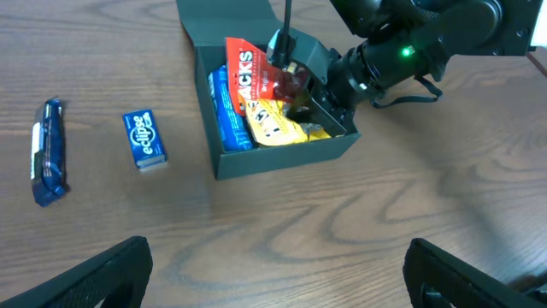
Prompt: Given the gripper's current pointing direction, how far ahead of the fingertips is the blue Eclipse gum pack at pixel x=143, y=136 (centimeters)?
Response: Around 27.4cm forward.

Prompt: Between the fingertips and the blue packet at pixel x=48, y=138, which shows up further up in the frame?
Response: In the frame, the blue packet at pixel x=48, y=138 appears further up.

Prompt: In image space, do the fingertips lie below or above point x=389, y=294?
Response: In the image, the fingertips are above point x=389, y=294.

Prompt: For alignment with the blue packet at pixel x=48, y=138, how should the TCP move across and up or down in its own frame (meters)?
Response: Shift 0.282m to the left and 0.060m down.

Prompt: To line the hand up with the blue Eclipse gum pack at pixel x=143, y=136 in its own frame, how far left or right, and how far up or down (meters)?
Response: Shift 0.178m to the left and 0.070m down.

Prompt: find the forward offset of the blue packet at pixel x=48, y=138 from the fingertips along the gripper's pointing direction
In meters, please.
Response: I'd say 0.243m.

